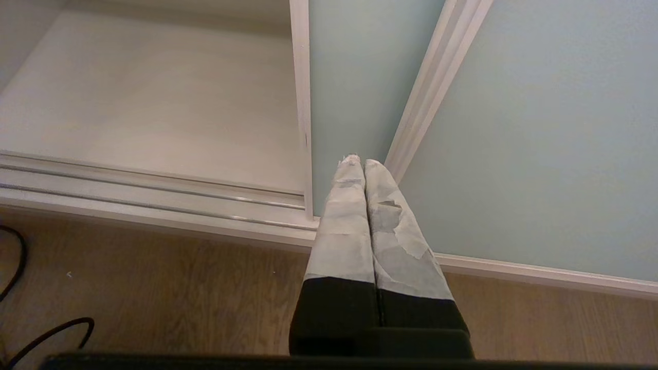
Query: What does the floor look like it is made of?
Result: The floor looks like brown wood.
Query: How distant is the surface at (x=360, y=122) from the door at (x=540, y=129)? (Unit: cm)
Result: 16.9 centimetres.
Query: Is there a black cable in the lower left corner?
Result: Yes, there is a black cable in the lower left corner.
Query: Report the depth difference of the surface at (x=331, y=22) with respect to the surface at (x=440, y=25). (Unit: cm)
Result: 3.6 centimetres.
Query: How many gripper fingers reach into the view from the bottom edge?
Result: Two gripper fingers reach into the view.
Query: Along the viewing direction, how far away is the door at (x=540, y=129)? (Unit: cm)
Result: 30.0 centimetres.
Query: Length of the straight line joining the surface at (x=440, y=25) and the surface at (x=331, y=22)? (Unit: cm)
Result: 8.0 centimetres.
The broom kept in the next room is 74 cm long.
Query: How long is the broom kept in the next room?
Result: The broom is 74 cm long.
